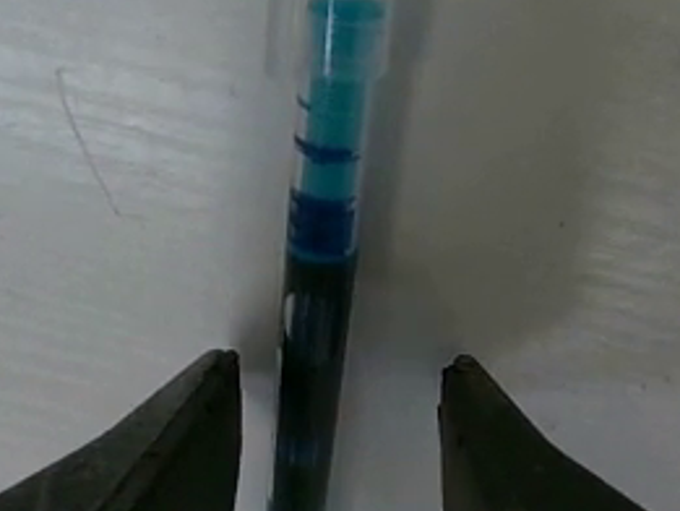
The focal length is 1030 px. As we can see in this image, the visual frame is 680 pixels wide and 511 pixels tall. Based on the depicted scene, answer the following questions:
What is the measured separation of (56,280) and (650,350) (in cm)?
8.5

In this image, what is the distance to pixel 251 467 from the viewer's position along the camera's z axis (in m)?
0.164

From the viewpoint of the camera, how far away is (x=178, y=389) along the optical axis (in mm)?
128

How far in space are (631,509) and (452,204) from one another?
55mm

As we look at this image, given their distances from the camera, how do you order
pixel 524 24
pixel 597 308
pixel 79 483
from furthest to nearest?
1. pixel 597 308
2. pixel 524 24
3. pixel 79 483

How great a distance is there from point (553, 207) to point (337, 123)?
0.103ft

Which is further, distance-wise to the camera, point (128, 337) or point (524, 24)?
point (128, 337)

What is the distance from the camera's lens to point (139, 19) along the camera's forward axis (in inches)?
4.92

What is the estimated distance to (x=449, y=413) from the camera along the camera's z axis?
12.8 centimetres

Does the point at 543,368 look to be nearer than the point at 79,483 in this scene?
No

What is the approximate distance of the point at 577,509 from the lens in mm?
88

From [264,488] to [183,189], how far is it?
0.055m

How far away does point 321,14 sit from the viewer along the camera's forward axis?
0.389 feet

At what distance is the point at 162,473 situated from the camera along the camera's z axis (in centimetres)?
9.9

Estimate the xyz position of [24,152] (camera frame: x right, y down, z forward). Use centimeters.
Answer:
(-4.2, -1.4, 13.7)

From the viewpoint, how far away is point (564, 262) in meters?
0.137

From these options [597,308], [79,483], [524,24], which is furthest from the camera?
[597,308]

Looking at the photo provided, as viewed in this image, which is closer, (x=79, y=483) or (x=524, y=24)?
(x=79, y=483)

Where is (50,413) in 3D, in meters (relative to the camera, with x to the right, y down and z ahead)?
(-0.045, 0.025, 0.162)

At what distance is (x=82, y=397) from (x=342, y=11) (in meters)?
0.077

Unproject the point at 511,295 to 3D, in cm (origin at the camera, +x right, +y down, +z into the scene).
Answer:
(2.4, 0.6, 14.1)

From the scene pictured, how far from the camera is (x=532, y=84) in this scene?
0.407ft

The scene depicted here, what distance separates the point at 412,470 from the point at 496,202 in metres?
0.050
